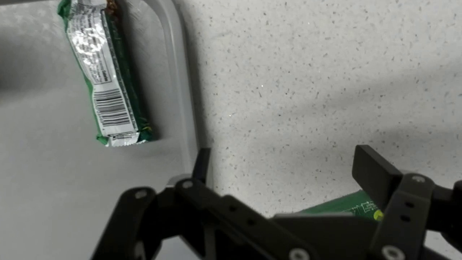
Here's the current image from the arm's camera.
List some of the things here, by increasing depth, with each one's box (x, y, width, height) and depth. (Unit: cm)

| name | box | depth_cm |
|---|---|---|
| green snack bar | [57, 0, 96, 147] | 20.5 |
| green snack bar | [300, 190, 83, 31] | 24.7 |
| gray metal tray | [0, 0, 198, 260] | 27.9 |

